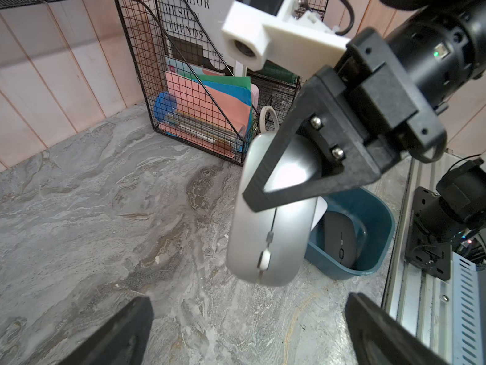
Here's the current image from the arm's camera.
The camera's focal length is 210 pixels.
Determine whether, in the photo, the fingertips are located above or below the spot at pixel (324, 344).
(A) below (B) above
B
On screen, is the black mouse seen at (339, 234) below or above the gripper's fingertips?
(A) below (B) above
B
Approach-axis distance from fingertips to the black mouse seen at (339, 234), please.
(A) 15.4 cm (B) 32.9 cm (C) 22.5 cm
C
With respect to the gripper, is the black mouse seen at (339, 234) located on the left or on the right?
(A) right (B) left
A
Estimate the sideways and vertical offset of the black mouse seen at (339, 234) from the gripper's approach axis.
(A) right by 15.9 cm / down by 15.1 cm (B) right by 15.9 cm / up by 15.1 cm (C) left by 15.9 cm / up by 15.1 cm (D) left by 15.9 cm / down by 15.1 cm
A
